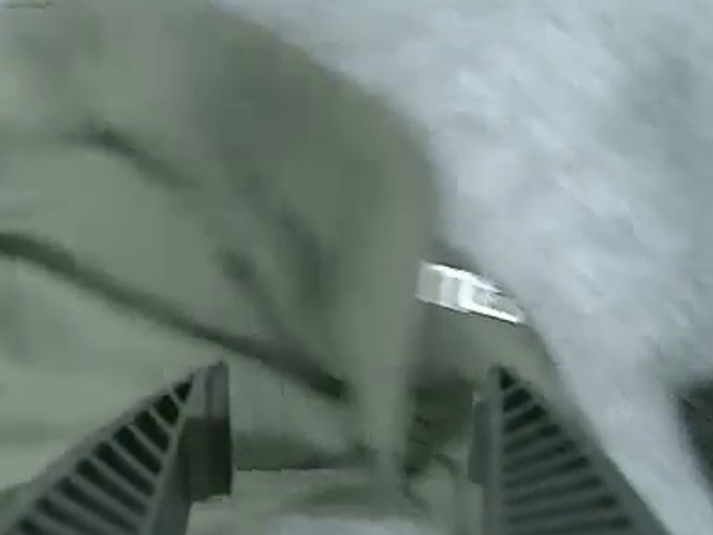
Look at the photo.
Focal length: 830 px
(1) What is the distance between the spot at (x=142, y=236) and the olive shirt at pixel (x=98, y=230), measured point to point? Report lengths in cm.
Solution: approx. 1.7 cm
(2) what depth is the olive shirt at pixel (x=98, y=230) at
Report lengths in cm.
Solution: approx. 30.6 cm
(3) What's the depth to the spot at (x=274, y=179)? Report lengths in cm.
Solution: approx. 31.0 cm
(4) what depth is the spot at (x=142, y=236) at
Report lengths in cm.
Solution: approx. 30.6 cm
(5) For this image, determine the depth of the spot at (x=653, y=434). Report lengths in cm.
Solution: approx. 30.2 cm
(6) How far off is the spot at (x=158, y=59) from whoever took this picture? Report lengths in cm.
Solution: approx. 31.5 cm
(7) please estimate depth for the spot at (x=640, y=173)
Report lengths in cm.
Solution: approx. 31.3 cm
